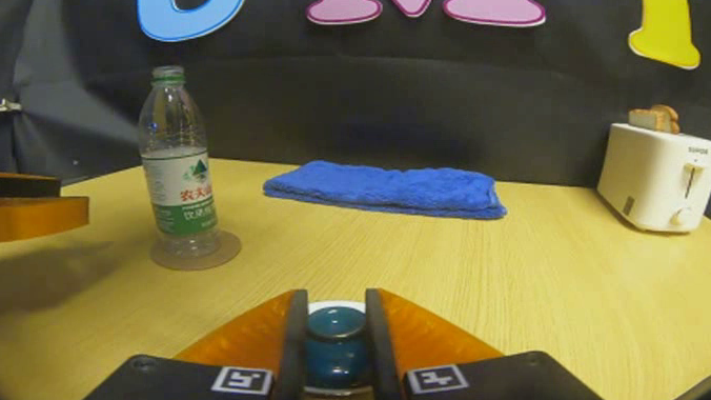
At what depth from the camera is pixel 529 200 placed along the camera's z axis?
19.56 inches

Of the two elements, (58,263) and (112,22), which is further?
(112,22)

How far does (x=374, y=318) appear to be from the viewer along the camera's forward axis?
0.119 meters

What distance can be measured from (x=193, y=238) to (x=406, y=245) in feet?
0.739

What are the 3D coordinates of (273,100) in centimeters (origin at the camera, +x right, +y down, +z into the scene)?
(-16.1, -22.2, 62.2)

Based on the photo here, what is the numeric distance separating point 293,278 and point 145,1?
0.809 meters

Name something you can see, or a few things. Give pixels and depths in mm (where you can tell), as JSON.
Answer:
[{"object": "toaster", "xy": [656, 178]}, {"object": "teacup lid", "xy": [334, 350], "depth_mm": 114}, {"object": "bench", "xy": [553, 281], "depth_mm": 274}, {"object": "blue towel", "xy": [386, 190], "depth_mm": 498}]

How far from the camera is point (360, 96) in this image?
580 mm

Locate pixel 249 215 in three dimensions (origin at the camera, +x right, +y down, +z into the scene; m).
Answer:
(-0.145, 0.025, 0.445)

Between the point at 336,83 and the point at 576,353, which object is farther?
the point at 336,83

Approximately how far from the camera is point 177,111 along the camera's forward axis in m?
0.251

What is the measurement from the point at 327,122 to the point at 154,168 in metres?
0.409

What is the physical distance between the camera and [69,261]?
0.267 meters

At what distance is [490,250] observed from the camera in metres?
0.348

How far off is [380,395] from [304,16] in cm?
63.1

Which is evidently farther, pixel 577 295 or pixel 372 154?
pixel 372 154

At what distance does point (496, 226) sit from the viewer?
0.409 metres

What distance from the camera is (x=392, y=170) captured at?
0.644 m
